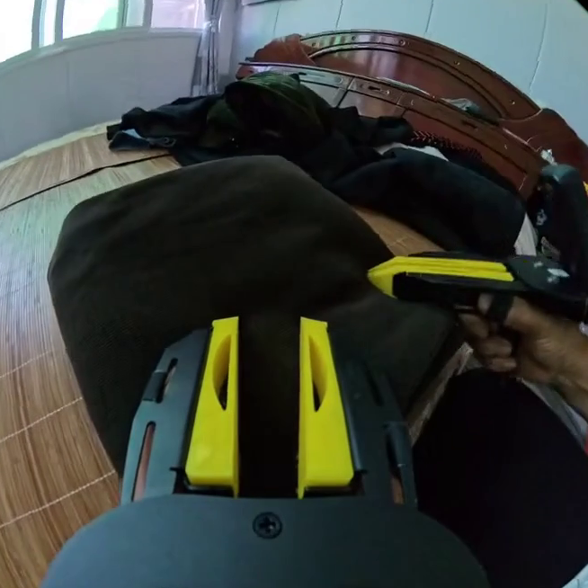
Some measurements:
From this vantage point, how far off is the spot at pixel x=441, y=164?
Roughly 51.9 centimeters
From where this photo was taken, how far away is the spot at pixel x=128, y=144?
Roughly 69.9 centimeters
Say whether the spot at pixel x=164, y=121 sits closer to the lens than the spot at pixel x=434, y=213 does.
No
How far does the camera sit from the spot at pixel x=103, y=471?
Roughly 14.6 centimeters
Estimate depth: the spot at pixel x=435, y=165.
Roughly 51.6 centimeters
how far away is the spot at pixel x=314, y=138 from the camera in this shot
Roughly 59.3 centimeters
